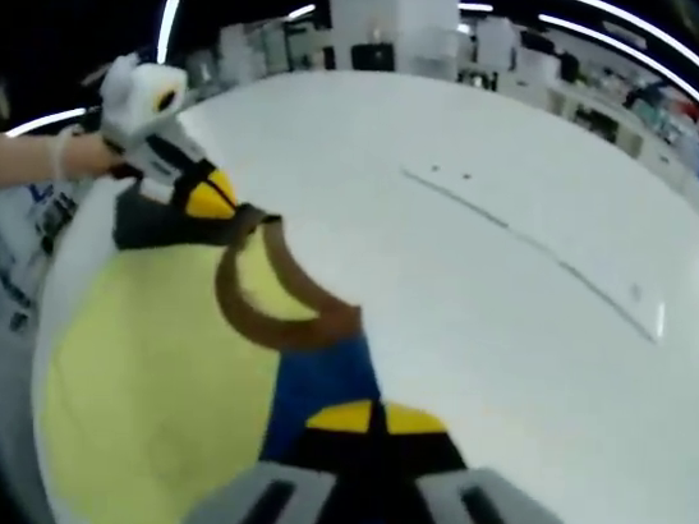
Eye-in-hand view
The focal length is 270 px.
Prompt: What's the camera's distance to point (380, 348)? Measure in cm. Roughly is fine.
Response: 14 centimetres

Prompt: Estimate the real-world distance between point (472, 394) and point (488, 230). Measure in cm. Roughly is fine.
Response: 14 centimetres

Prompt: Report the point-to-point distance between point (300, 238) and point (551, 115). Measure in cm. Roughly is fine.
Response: 75 centimetres

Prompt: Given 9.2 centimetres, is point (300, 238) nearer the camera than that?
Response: No

